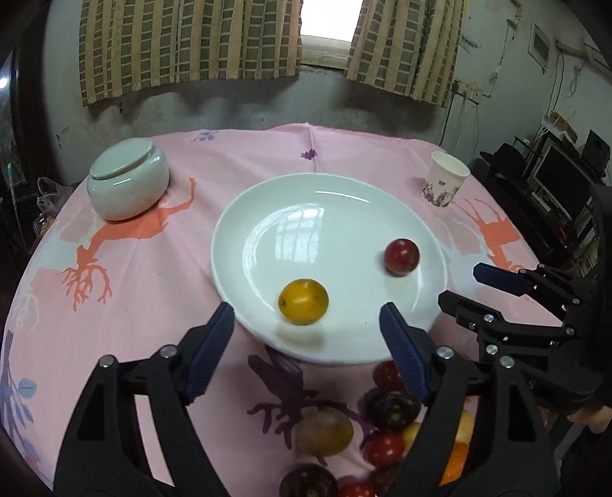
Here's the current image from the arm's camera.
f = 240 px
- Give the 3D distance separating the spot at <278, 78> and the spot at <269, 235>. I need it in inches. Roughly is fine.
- About 30 in.
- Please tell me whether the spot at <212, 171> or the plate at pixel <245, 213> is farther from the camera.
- The spot at <212, 171>.
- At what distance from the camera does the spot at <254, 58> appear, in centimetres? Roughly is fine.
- About 59 cm.
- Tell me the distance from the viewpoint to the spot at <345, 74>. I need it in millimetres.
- About 649 mm.
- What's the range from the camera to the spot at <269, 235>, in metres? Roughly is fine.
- About 0.27 m.
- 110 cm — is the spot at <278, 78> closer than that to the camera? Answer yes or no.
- Yes.
